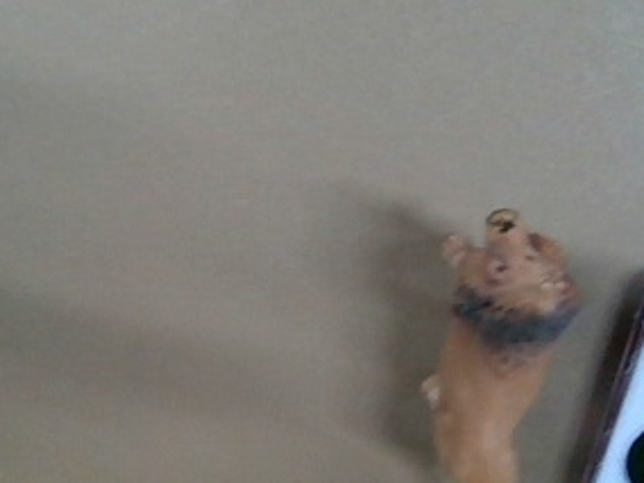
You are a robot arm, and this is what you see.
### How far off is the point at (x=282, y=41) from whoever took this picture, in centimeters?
From the lens, the point at (x=282, y=41) is about 29.2 cm away.

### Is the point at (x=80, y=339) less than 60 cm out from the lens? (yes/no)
yes

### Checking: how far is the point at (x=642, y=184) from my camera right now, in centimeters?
The camera is separated from the point at (x=642, y=184) by 29.6 cm.

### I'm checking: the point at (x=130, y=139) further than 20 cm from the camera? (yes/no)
yes

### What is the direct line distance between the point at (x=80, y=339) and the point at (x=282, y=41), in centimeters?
A string stretched from the point at (x=80, y=339) to the point at (x=282, y=41) would measure 12.6 cm.

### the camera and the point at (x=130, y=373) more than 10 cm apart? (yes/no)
yes

